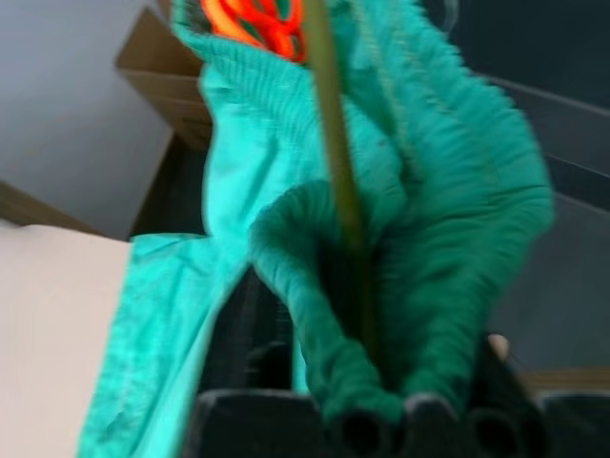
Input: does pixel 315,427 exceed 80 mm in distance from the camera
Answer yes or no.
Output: no
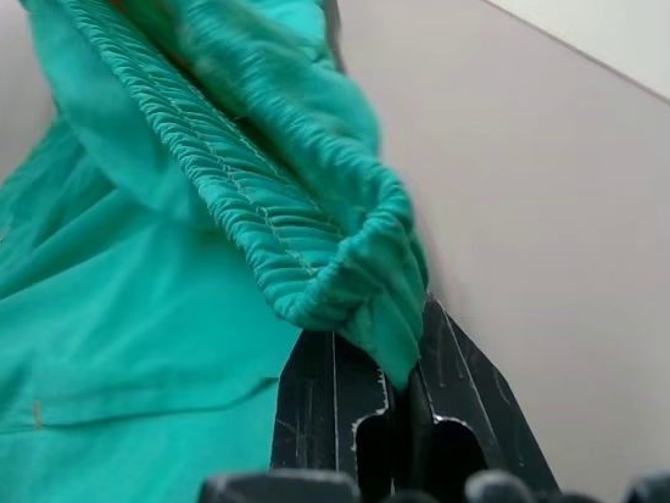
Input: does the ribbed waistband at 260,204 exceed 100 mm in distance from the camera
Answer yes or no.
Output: no
